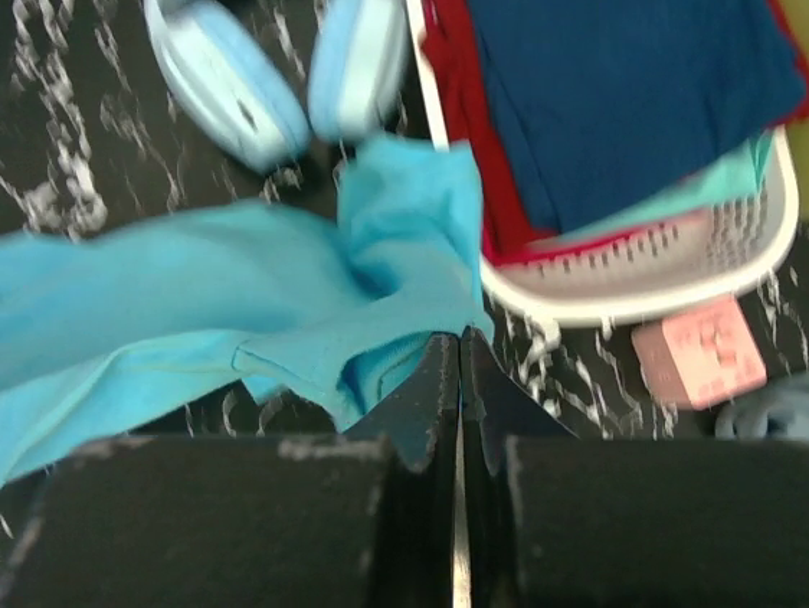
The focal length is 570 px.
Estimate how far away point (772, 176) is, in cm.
39.1
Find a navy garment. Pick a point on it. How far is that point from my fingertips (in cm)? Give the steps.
Where the fingertips would meet: at (459, 342), depth ≈ 14.9 cm
Navy garment: at (638, 56), depth ≈ 38.9 cm
Forward = object depth − fingertip depth = 38.9 − 14.9 = 24.0 cm
Right of the fingertips ≈ 12.1 cm
Down from the fingertips ≈ -16.6 cm
Distance = √(forward² + right² + down²) = √(24.0² + 12.1² + (-16.6)²) = 31.6 cm
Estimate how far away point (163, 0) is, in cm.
39.5
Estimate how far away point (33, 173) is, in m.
0.409
